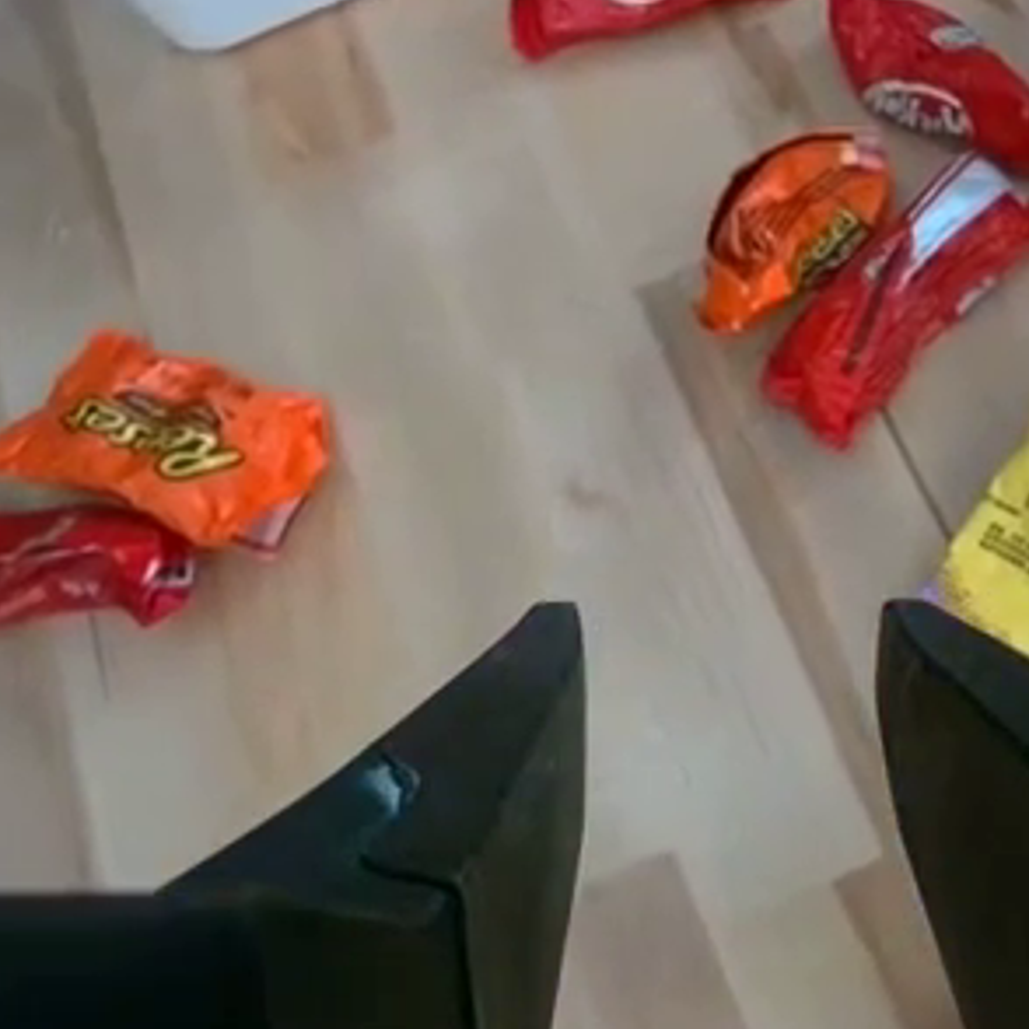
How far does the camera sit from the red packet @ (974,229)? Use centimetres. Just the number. 28.0
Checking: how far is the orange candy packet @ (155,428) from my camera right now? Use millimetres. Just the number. 289
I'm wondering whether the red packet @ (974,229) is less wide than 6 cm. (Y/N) Y
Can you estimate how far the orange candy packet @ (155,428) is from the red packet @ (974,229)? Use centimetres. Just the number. 21.1
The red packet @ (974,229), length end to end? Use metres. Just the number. 0.077
